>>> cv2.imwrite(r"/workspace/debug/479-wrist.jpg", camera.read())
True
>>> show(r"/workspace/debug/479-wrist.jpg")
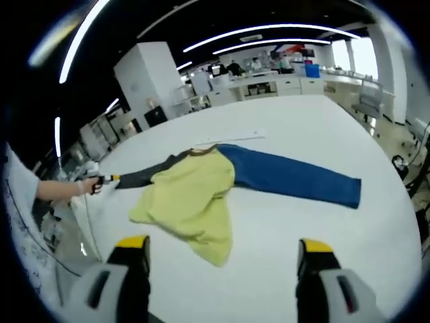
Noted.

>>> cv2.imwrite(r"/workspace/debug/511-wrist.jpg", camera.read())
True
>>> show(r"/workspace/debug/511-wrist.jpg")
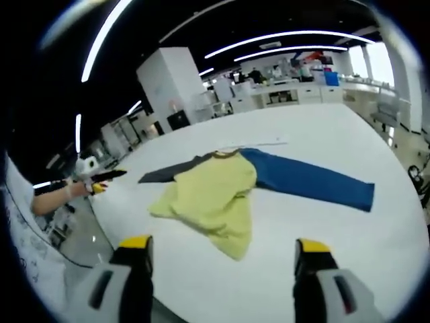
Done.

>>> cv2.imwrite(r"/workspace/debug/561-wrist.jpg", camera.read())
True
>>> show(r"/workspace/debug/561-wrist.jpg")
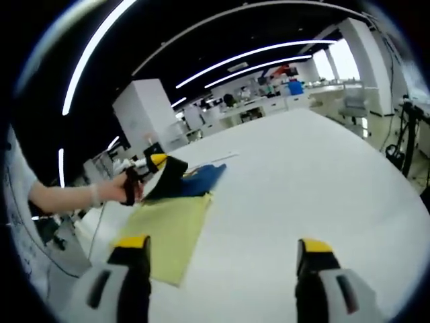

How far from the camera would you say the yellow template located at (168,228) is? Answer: approximately 0.304 m
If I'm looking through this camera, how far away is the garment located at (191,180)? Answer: approximately 0.483 m
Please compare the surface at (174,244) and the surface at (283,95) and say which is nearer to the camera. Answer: the surface at (174,244)
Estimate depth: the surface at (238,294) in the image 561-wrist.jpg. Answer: approximately 0.129 m
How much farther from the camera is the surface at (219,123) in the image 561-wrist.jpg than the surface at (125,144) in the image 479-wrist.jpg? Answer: 1.081 m
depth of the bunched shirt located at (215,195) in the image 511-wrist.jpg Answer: approximately 0.374 m
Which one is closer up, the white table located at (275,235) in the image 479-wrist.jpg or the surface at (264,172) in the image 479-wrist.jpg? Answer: the white table located at (275,235) in the image 479-wrist.jpg
